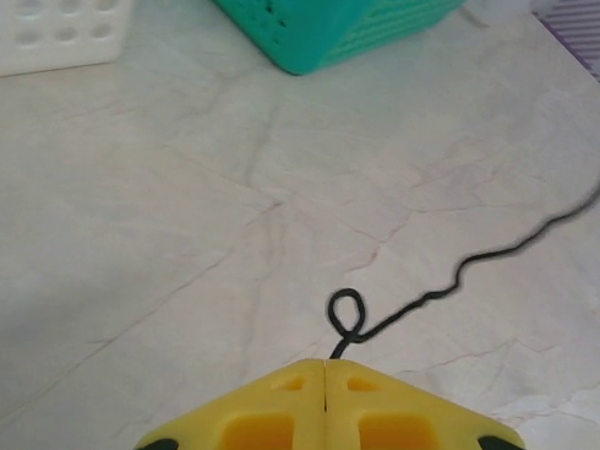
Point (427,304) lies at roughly 23.5 centimeters from the camera.
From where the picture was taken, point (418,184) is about 28.2 centimeters away.
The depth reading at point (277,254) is 21.4 centimeters.
